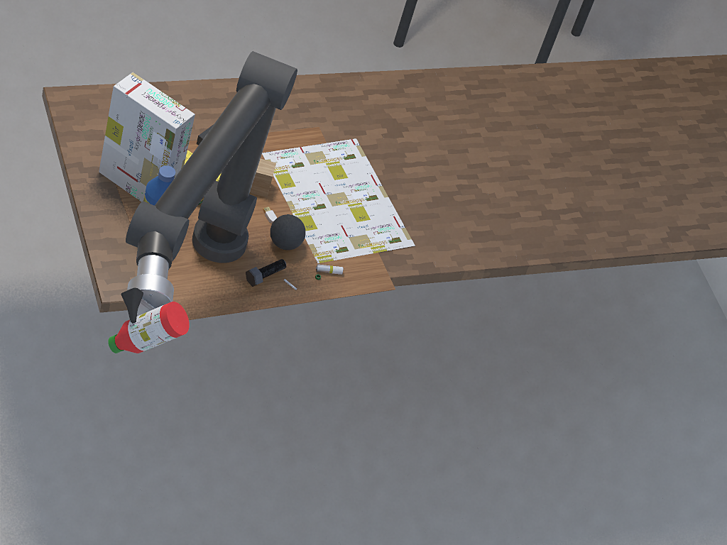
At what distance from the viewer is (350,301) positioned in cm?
460.3

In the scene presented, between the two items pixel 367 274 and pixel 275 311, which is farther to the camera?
pixel 275 311

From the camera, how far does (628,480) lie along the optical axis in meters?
4.431

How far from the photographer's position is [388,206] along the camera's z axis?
3.863 metres

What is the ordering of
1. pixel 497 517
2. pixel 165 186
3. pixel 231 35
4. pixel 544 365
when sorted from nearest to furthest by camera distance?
pixel 165 186 < pixel 497 517 < pixel 544 365 < pixel 231 35

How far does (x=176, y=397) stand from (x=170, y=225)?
1.024 metres

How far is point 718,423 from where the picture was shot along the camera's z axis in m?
4.604

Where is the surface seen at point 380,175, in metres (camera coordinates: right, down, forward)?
(0.034, -0.195, 3.918)

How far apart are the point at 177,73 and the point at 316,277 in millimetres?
1446

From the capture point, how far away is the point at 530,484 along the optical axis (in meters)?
4.362

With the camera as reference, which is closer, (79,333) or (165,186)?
(165,186)

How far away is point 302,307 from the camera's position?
455.7 cm

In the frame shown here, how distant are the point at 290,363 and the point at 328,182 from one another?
0.693 m

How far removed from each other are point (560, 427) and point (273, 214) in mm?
1065

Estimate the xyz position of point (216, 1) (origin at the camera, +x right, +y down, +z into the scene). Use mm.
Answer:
(-391, -722, 5200)

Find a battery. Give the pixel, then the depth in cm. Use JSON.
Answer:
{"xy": [329, 269], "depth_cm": 370.2}

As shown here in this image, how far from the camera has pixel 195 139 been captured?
152.42 inches

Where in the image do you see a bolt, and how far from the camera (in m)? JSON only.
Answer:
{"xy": [264, 272], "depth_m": 3.648}

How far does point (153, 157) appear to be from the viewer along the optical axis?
11.916ft
